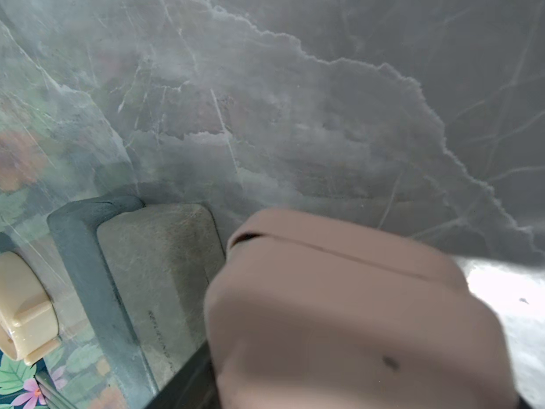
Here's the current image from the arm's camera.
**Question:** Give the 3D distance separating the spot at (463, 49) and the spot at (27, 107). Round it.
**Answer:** 32 cm

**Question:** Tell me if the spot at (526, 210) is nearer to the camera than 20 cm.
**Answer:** Yes

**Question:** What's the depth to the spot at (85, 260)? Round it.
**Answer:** 22 cm

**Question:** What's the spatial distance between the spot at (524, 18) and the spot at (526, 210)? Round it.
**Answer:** 6 cm

